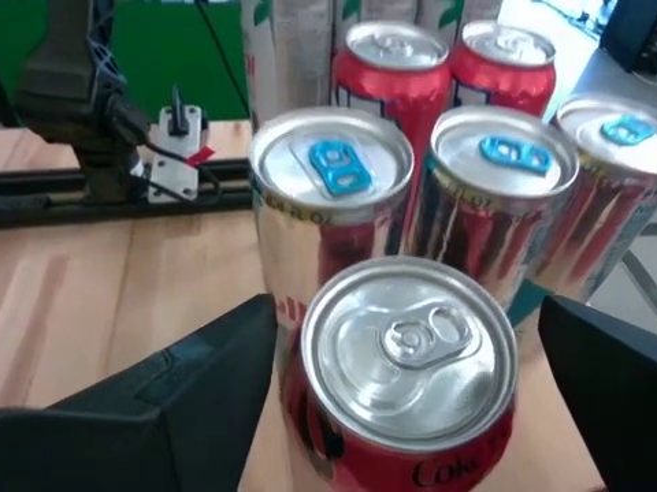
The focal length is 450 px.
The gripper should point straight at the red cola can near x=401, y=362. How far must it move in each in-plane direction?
Go 0.5 cm left and 0.9 cm down.
